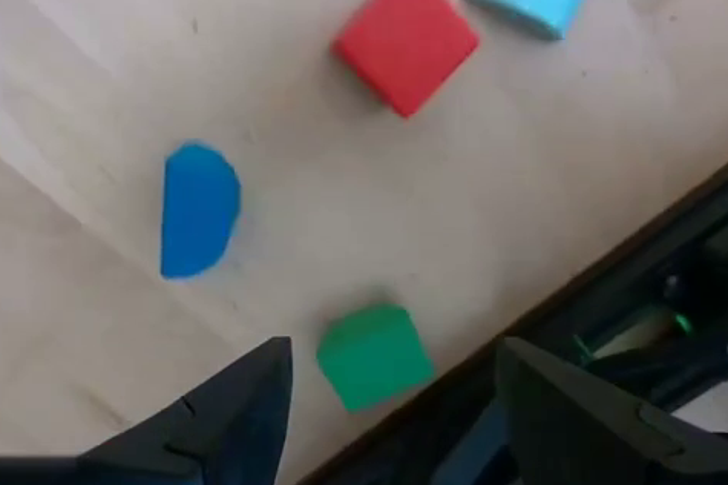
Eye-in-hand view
- Which edge of the image, left or right, is the gripper closer to than the blue block located at (x=200, y=174) is?
- Right.
- If the robot exchanged the positions of the red block located at (x=408, y=39) and the blue block located at (x=200, y=174), would the blue block located at (x=200, y=174) appear on the right or left of the red block located at (x=408, y=39)?
- Right.
